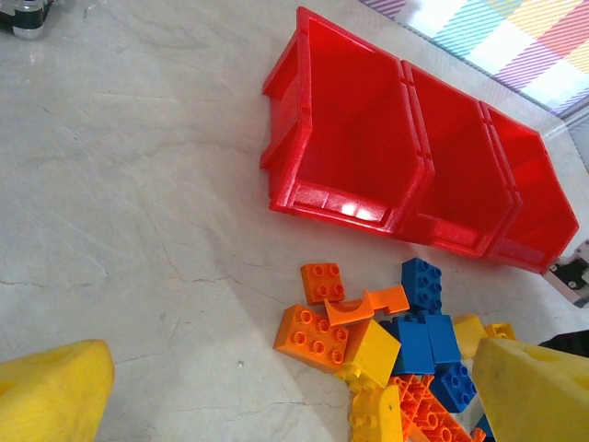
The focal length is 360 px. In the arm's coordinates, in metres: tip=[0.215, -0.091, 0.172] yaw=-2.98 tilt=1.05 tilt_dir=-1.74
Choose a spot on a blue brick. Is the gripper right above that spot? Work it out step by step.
Blue brick: pixel (453, 389)
Where the gripper would land: (160, 396)
Gap right in the picture ≈ 0.230 m
Gap up in the picture ≈ 0.009 m
Picture right, in the arm's axes = (cos(yaw), sin(yaw)) = (cos(-2.98), sin(-2.98)) = (-0.987, -0.161)
Picture up, in the arm's axes = (-sin(yaw), cos(yaw)) = (0.161, -0.987)
Move = gap right * picture right + gap up * picture up = 0.230 * (-0.987, -0.161) + 0.009 * (0.161, -0.987) = (-0.226, -0.046) m
Target = tip + move = (0.215, -0.091) + (-0.226, -0.046) = (-0.011, -0.137) m
Length of the move = sqrt((-0.226)^2 + (-0.046)^2) = 0.231 m
Lined up (within 0.02 m)? 0.231 >= 0.02, so no
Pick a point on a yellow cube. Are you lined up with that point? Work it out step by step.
Yellow cube: pixel (371, 350)
Where the gripper would land: (160, 396)
Gap right in the picture ≈ 0.137 m
Gap up in the picture ≈ 0.031 m
Picture right, in the arm's axes = (cos(yaw), sin(yaw)) = (cos(-2.98), sin(-2.98)) = (-0.987, -0.161)
Picture up, in the arm's axes = (-sin(yaw), cos(yaw)) = (0.161, -0.987)
Move = gap right * picture right + gap up * picture up = 0.137 * (-0.987, -0.161) + 0.031 * (0.161, -0.987) = (-0.130, -0.053) m
Target = tip + move = (0.215, -0.091) + (-0.130, -0.053) = (0.085, -0.144) m
Length of the move = sqrt((-0.130)^2 + (-0.053)^2) = 0.140 m
Lined up (within 0.02 m)? 0.140 >= 0.02, so no
